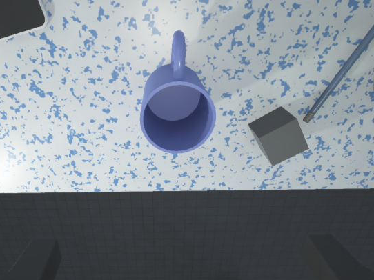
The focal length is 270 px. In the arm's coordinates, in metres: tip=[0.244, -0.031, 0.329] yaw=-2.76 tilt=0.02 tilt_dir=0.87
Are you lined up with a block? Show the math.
Block: pixel (278, 135)
Going straight down, the gripper lands at: (165, 88)
Offset right in the picture: about 0.126 m
Offset up in the picture: about -0.044 m
Picture right, in the arm's axes = (cos(yaw), sin(yaw)) = (cos(-2.76), sin(-2.76)) = (-0.928, -0.372)
Picture up, in the arm's axes = (-sin(yaw), cos(yaw)) = (0.372, -0.928)
Move = offset right * picture right + offset up * picture up = 0.126 * (-0.928, -0.372) + (-0.044) * (0.372, -0.928) = (-0.133, -0.006) m
Target = tip + move = (0.244, -0.031) + (-0.133, -0.006) = (0.111, -0.037) m
Distance to move = sqrt((-0.133)^2 + (-0.006)^2) = 0.133 m
Lined up (within 0.02 m)? 0.133 >= 0.02, so no
